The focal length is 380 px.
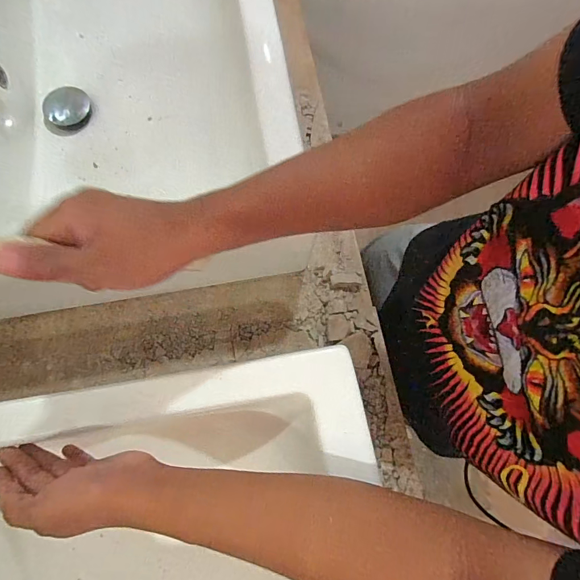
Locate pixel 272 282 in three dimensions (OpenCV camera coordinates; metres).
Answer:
(-0.025, -0.010, 0.523)

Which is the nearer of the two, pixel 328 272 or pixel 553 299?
pixel 553 299

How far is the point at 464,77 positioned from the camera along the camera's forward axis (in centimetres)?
128.5

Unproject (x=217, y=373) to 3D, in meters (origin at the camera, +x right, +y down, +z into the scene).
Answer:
(-0.065, 0.075, 0.333)

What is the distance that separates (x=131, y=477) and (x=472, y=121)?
34.0cm

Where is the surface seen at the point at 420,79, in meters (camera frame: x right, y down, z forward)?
(0.438, -0.711, 1.294)

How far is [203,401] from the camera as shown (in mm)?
326

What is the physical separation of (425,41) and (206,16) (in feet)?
2.977

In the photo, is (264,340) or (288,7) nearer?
(264,340)

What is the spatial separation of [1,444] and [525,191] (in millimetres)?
461

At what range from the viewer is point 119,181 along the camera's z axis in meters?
0.505

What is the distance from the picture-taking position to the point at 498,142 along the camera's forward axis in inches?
9.78

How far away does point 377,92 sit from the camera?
1.328 m

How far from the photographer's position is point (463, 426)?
0.364 metres

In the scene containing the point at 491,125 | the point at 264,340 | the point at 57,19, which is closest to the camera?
the point at 491,125

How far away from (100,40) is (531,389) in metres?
0.717

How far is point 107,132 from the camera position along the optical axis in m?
0.538

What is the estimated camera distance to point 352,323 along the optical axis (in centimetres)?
51.7

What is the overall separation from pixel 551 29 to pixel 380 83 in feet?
1.673

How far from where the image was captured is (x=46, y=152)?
0.517m

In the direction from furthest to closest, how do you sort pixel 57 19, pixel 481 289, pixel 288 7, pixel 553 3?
1. pixel 553 3
2. pixel 288 7
3. pixel 57 19
4. pixel 481 289

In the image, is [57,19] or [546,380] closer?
[546,380]

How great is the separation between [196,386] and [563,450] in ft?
0.888
